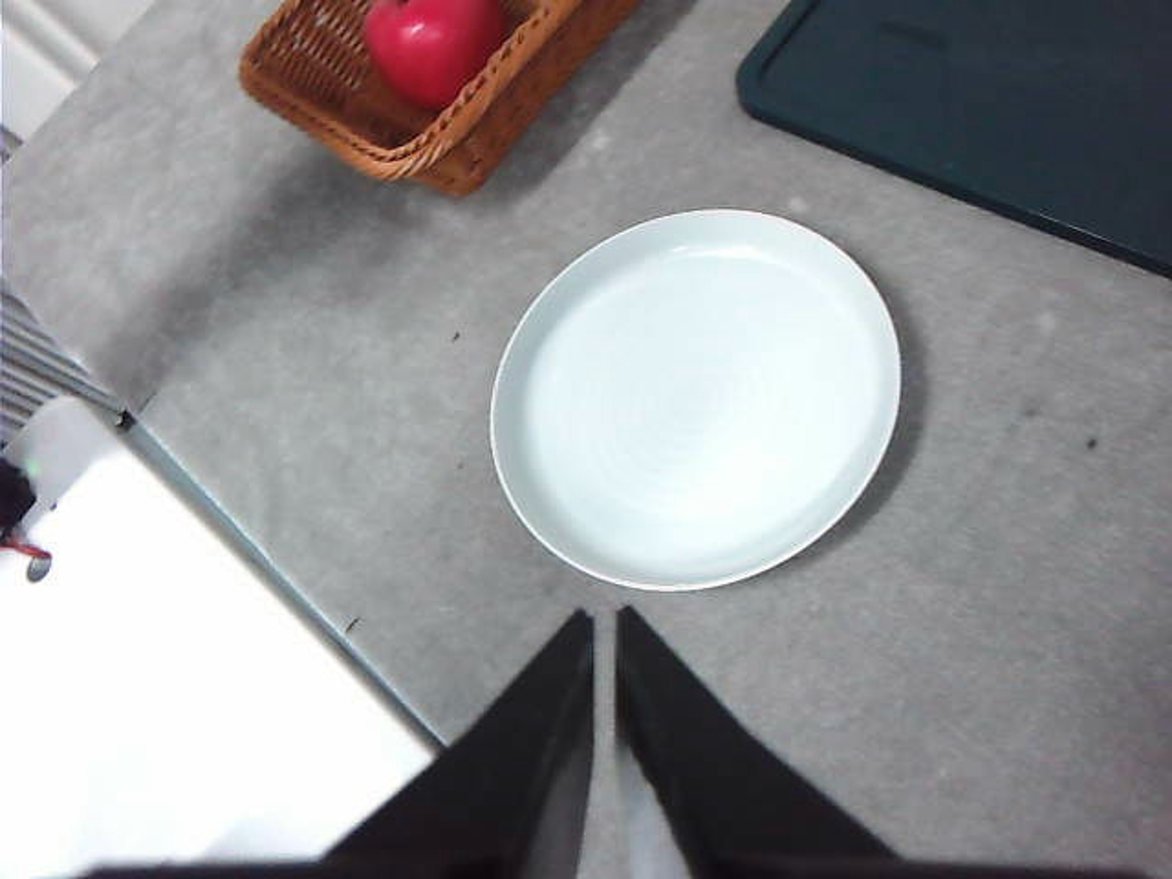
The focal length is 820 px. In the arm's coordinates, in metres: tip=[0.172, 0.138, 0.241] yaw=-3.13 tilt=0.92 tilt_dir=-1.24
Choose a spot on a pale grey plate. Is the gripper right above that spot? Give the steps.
Pale grey plate: pixel (696, 394)
Going straight down, the gripper lands at: (819, 779)
Offset right in the image ≈ -0.035 m
Offset up in the image ≈ 0.163 m
Image right, in the arm's axes = (cos(yaw), sin(yaw)) = (cos(-3.13), sin(-3.13)) = (-1.000, -0.012)
Image up, in the arm's axes = (-sin(yaw), cos(yaw)) = (0.012, -1.000)
Move = offset right × image right + offset up × image up = -0.035 × (-1.000, -0.012) + 0.163 × (0.012, -1.000) = (0.037, -0.163) m
Target = tip + move = (0.172, 0.138) + (0.037, -0.163) = (0.209, -0.025) m
Distance to move = √(0.037² + (-0.163)²) = 0.167 m
Lined up (within 0.02 m)? 0.167 ≥ 0.02, so no
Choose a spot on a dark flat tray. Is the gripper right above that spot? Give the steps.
Dark flat tray: pixel (989, 110)
Going straight down, the gripper lands at: (819, 779)
Offset right in the image ≈ 0.110 m
Offset up in the image ≈ 0.283 m
Image right, in the arm's axes = (cos(yaw), sin(yaw)) = (cos(-3.13), sin(-3.13)) = (-1.000, -0.012)
Image up, in the arm's axes = (-sin(yaw), cos(yaw)) = (0.012, -1.000)
Move = offset right × image right + offset up × image up = 0.110 × (-1.000, -0.012) + 0.283 × (0.012, -1.000) = (-0.107, -0.284) m
Target = tip + move = (0.172, 0.138) + (-0.107, -0.284) = (0.065, -0.146) m
Distance to move = √((-0.107)² + (-0.284)²) = 0.303 m
Lined up (within 0.02 m)? 0.303 ≥ 0.02, so no
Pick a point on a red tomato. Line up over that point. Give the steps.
Red tomato: pixel (429, 44)
Going straight down, the gripper lands at: (819, 779)
Offset right in the image ≈ -0.158 m
Offset up in the image ≈ 0.371 m
Image right, in the arm's axes = (cos(yaw), sin(yaw)) = (cos(-3.13), sin(-3.13)) = (-1.000, -0.012)
Image up, in the arm's axes = (-sin(yaw), cos(yaw)) = (0.012, -1.000)
Move = offset right × image right + offset up × image up = -0.158 × (-1.000, -0.012) + 0.371 × (0.012, -1.000) = (0.162, -0.369) m
Target = tip + move = (0.172, 0.138) + (0.162, -0.369) = (0.334, -0.231) m
Distance to move = √(0.162² + (-0.369)²) = 0.403 m
Already lined up (within 0.02 m)? 0.403 ≥ 0.02, so no
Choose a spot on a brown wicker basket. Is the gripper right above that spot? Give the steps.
Brown wicker basket: pixel (456, 136)
Going straight down, the gripper lands at: (819, 779)
Offset right in the image ≈ -0.137 m
Offset up in the image ≈ 0.299 m
Image right, in the arm's axes = (cos(yaw), sin(yaw)) = (cos(-3.13), sin(-3.13)) = (-1.000, -0.012)
Image up, in the arm's axes = (-sin(yaw), cos(yaw)) = (0.012, -1.000)
Move = offset right × image right + offset up × image up = -0.137 × (-1.000, -0.012) + 0.299 × (0.012, -1.000) = (0.141, -0.297) m
Target = tip + move = (0.172, 0.138) + (0.141, -0.297) = (0.313, -0.159) m
Distance to move = √(0.141² + (-0.297)²) = 0.329 m
Lined up (within 0.02 m)? 0.329 ≥ 0.02, so no
